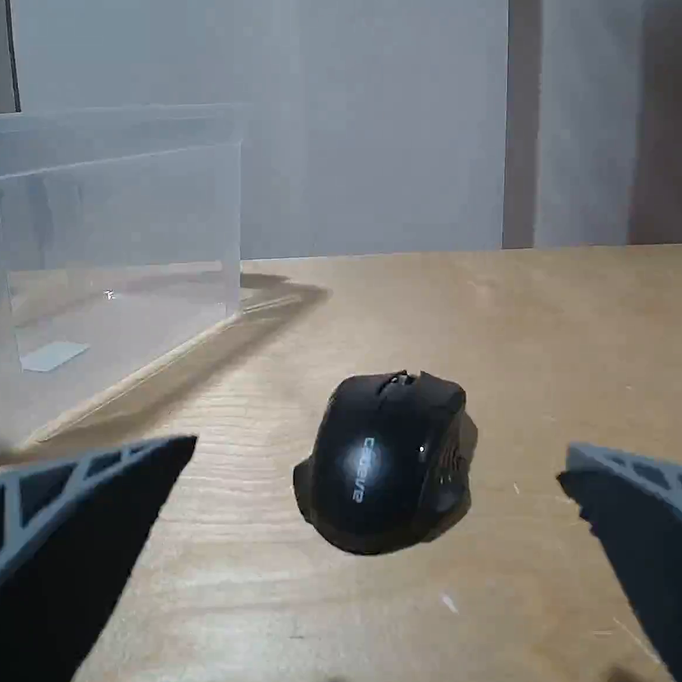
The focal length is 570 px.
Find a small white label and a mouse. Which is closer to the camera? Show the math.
Small white label: pixel (53, 356), depth ≈ 28.8 cm
Mouse: pixel (384, 457), depth ≈ 22.3 cm
Depths: 22.3 < 28.8
Closer: mouse
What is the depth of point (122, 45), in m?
1.468
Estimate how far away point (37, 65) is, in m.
1.456
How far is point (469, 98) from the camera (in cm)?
142.5
